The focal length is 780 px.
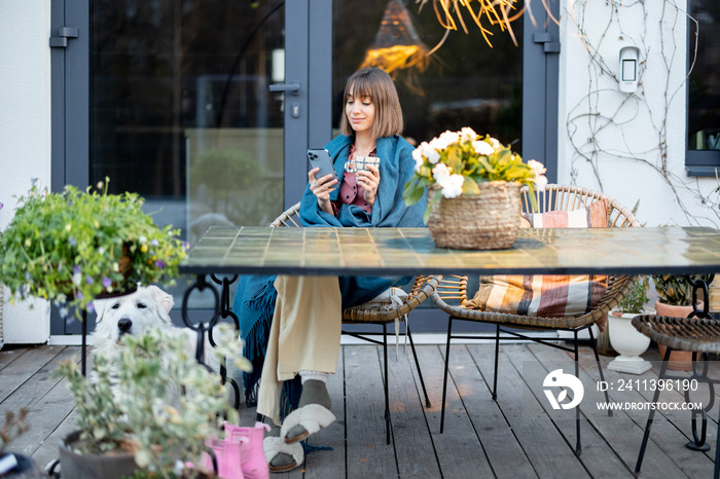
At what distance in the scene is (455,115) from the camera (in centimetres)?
377

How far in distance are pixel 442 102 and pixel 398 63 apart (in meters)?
0.28

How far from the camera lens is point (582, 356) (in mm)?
3549

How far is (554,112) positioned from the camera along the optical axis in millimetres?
3773

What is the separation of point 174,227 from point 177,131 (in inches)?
19.0

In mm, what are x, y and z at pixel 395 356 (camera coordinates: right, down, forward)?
(165, 542, 3627)

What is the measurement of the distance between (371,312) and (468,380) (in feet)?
2.90

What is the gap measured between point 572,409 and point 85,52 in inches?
105

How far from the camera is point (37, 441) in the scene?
2.49 metres

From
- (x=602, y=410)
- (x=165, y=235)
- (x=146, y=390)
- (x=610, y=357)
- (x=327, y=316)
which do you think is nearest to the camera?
(x=146, y=390)

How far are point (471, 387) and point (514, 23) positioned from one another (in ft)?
5.87

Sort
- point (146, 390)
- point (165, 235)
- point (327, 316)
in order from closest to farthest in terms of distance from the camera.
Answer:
point (146, 390), point (165, 235), point (327, 316)

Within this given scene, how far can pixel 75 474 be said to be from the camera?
5.08 ft

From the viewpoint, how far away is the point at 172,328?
2.64 m

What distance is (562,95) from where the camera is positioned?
3742 millimetres

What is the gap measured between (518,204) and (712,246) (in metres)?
0.60

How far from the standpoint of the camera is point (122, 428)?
5.25ft

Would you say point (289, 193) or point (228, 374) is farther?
point (289, 193)

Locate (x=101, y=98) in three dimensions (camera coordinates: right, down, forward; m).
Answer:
(-1.24, -0.68, 3.74)

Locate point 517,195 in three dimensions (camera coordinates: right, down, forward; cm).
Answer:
(40, -11, 199)

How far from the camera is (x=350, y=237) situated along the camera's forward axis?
228 cm

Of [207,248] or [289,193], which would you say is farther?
[289,193]
